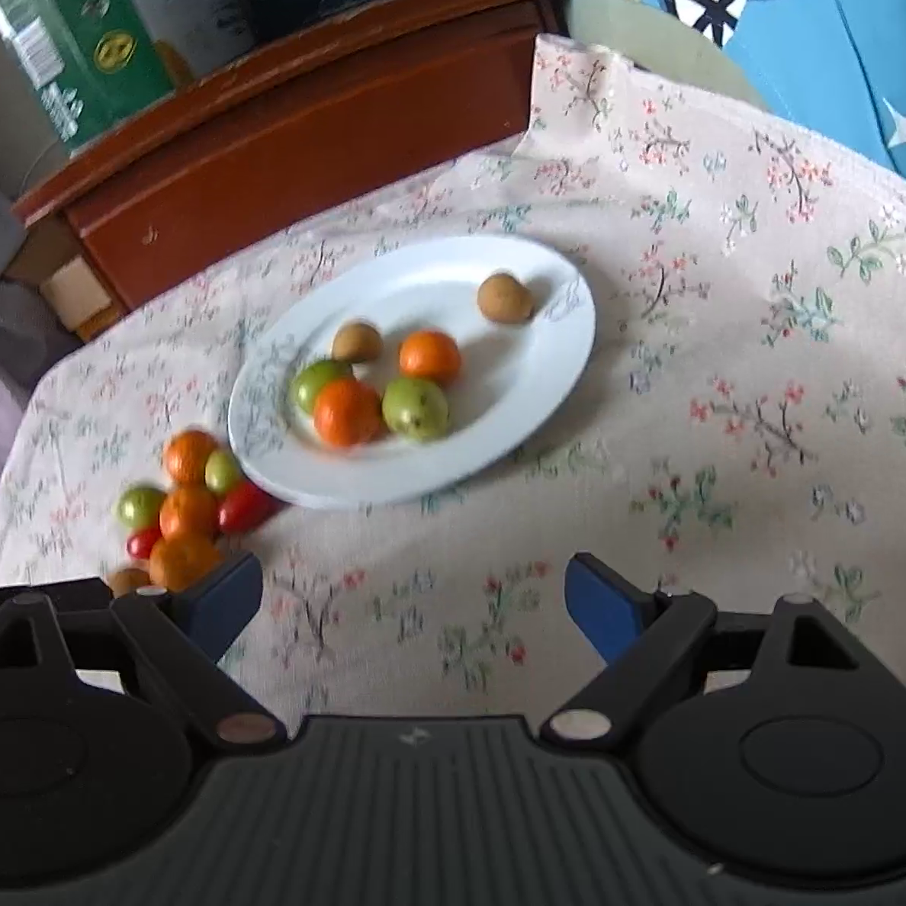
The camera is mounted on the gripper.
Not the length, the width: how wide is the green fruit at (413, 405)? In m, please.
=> 0.03 metres wide.
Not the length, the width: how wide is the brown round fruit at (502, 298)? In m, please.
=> 0.03 metres wide.
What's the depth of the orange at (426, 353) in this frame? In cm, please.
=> Somewhere near 26 centimetres.
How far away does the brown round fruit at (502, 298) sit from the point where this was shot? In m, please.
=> 0.28 metres from the camera.
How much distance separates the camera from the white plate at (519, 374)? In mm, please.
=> It's 264 millimetres away.
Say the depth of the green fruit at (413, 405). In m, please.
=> I'd say 0.24 metres.
